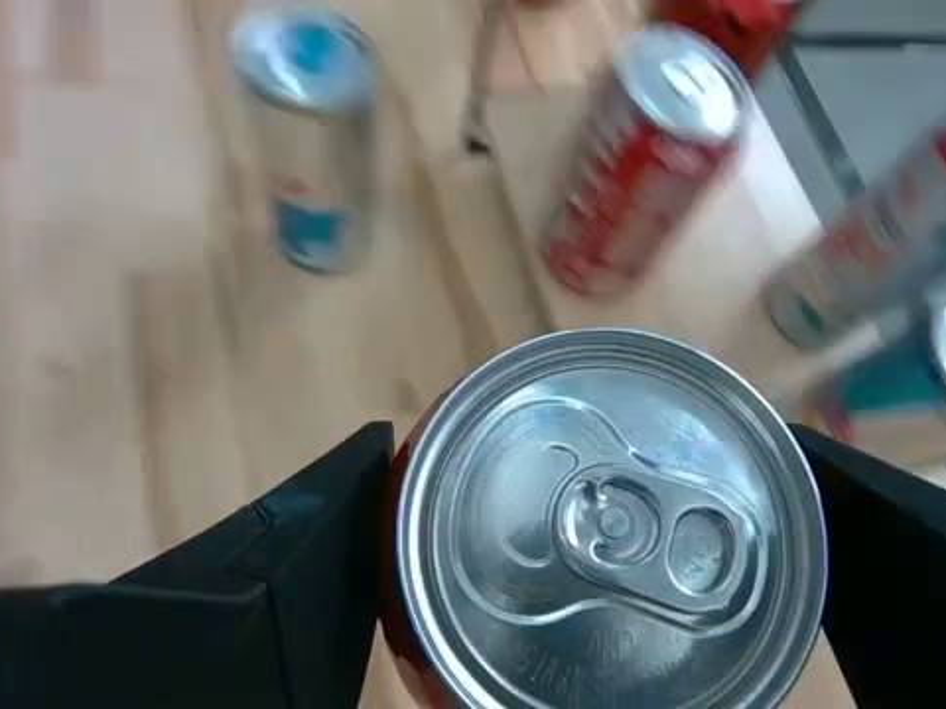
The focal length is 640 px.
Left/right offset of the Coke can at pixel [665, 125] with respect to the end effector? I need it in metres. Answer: Right by 0.033 m.
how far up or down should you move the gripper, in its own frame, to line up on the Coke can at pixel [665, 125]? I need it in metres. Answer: Up by 0.051 m.
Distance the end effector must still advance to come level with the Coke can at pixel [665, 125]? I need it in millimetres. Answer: 154 mm.
